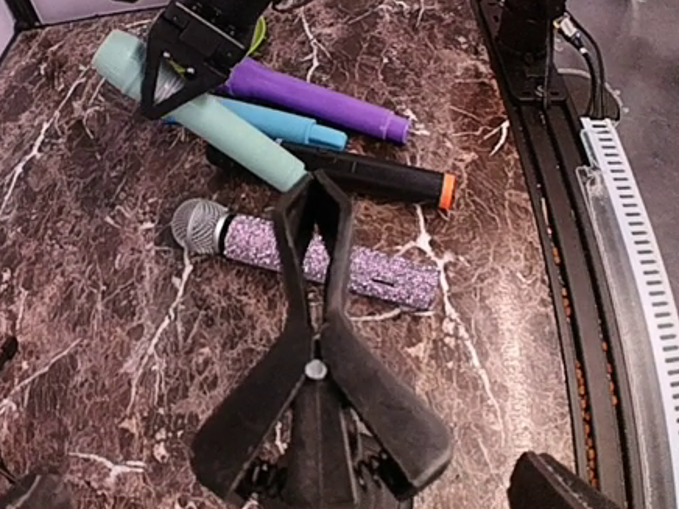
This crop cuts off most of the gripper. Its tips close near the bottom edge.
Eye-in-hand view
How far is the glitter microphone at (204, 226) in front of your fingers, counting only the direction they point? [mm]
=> 352 mm.
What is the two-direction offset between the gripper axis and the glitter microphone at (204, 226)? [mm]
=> Left: 72 mm, then down: 109 mm.
